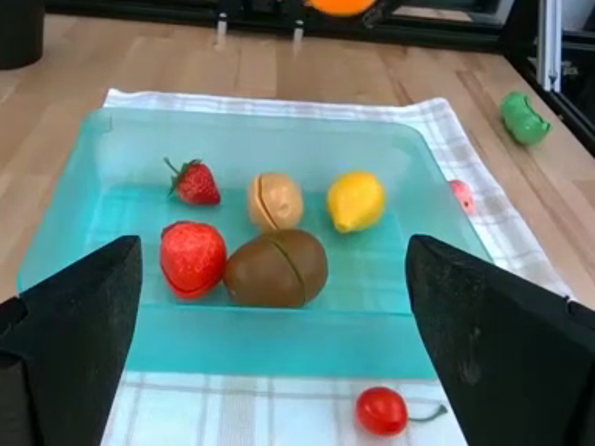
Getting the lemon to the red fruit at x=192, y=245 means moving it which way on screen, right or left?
left
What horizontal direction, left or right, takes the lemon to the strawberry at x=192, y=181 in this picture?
left
